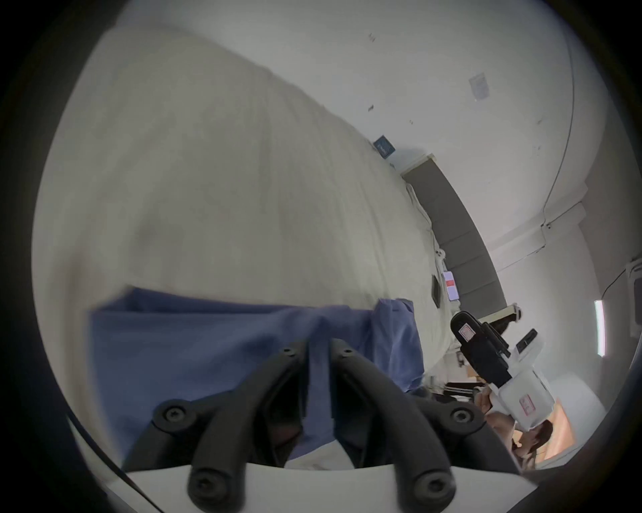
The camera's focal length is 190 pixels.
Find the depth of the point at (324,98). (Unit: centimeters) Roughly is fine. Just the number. 78
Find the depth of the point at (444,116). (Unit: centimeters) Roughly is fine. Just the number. 88
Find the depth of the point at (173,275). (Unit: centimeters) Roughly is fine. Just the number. 12
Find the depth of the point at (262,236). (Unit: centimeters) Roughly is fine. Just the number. 20
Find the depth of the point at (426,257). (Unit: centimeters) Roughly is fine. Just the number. 74
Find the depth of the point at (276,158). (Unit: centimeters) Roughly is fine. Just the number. 27
